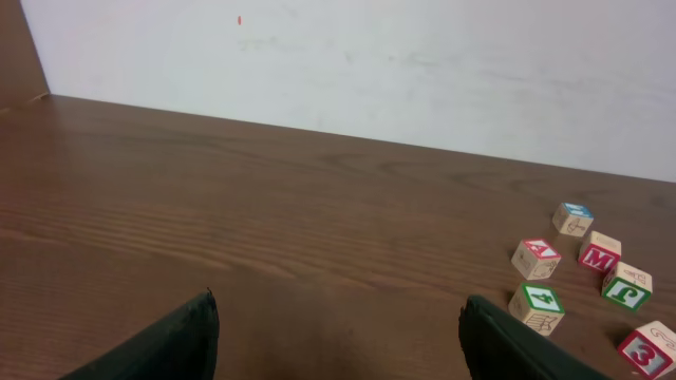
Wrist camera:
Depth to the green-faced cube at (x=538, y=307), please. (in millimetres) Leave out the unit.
285
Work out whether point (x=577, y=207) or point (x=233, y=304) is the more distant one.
point (x=577, y=207)
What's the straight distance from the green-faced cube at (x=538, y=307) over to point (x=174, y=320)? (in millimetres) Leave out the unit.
300
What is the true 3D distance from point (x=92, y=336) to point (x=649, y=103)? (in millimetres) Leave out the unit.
775
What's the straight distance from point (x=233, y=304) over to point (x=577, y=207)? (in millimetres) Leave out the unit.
422
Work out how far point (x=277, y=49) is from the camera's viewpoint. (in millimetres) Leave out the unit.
544
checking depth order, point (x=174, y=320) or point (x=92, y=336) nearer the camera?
point (x=174, y=320)
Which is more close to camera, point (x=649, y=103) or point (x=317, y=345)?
point (x=317, y=345)
